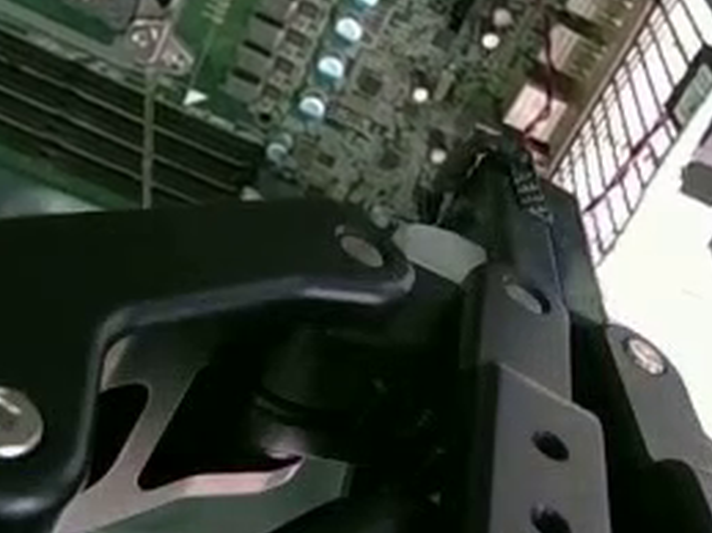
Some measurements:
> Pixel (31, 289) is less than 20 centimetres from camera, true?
Yes.
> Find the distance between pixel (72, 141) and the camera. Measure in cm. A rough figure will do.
Its depth is about 37 centimetres.
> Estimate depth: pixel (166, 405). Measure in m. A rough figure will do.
It's about 0.10 metres away.
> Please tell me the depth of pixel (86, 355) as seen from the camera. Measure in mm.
Somewhere near 85 millimetres.
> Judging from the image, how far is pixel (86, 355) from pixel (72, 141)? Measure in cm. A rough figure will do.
It comes to 30 centimetres.
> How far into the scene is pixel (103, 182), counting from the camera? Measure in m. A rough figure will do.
Its depth is about 0.38 metres.
